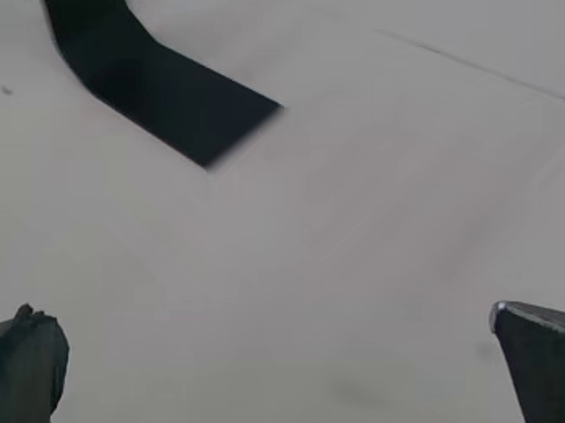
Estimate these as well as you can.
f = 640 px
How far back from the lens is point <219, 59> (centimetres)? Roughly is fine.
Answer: 35 cm
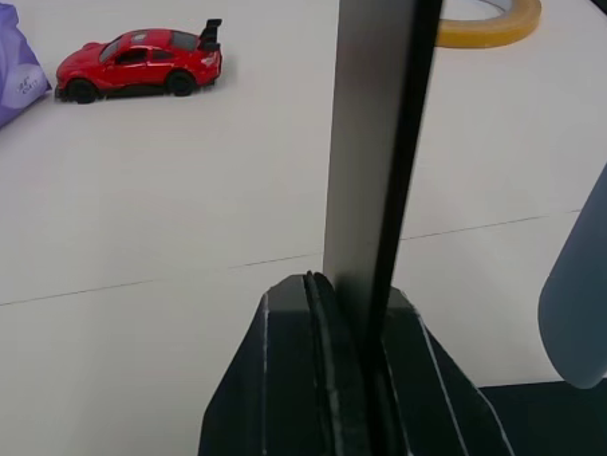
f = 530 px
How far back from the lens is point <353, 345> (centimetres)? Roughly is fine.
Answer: 7 cm
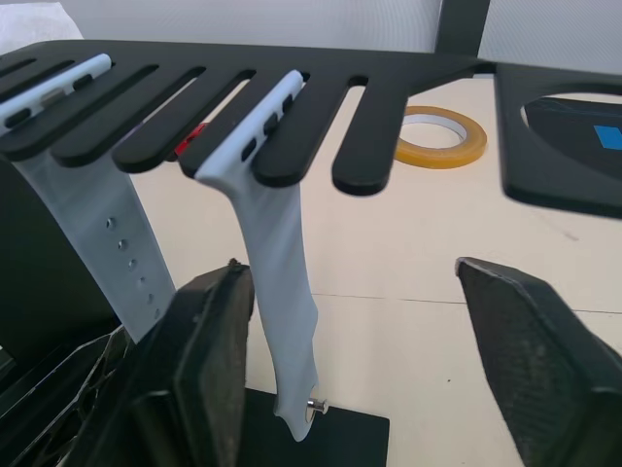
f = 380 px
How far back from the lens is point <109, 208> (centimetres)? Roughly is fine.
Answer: 8 cm
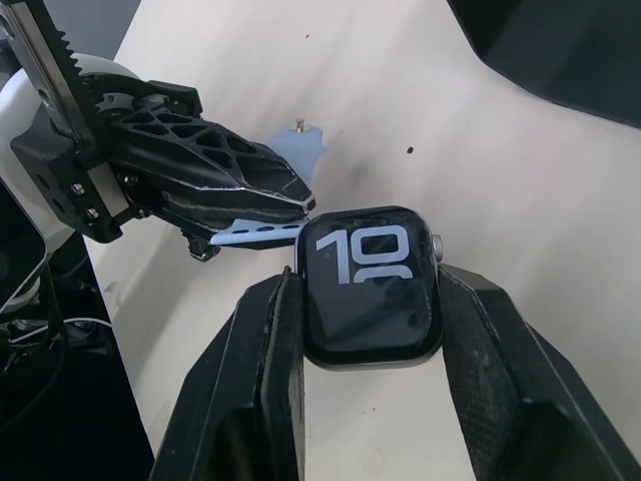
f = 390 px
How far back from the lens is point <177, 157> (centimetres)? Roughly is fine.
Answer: 12 cm
